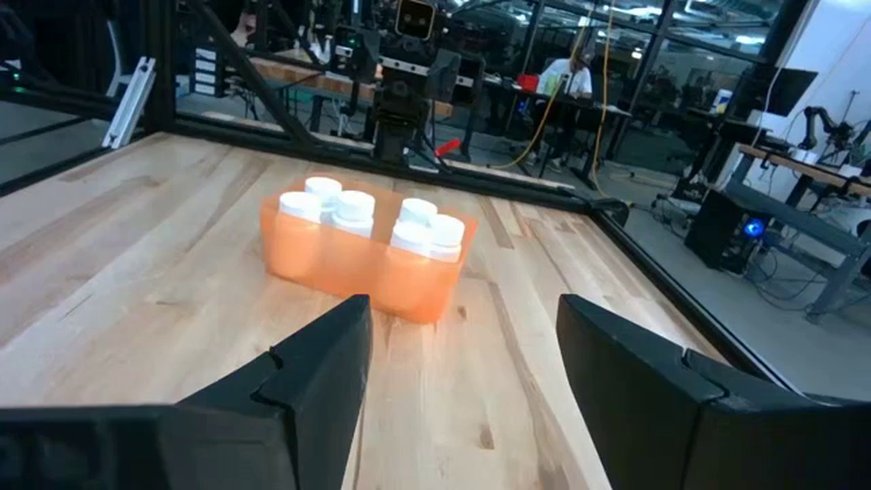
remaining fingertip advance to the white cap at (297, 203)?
0.276 m in the pointing direction.

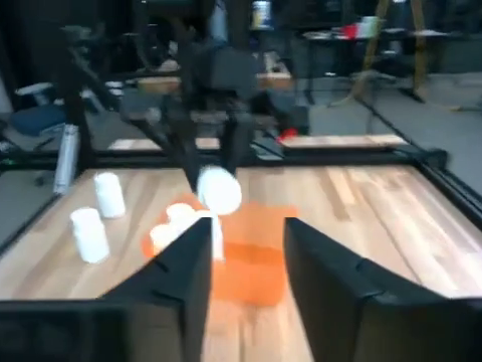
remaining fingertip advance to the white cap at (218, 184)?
0.192 m in the pointing direction.

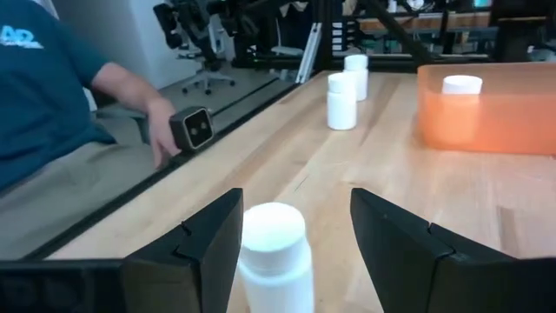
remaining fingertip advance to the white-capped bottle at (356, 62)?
0.378 m in the pointing direction.

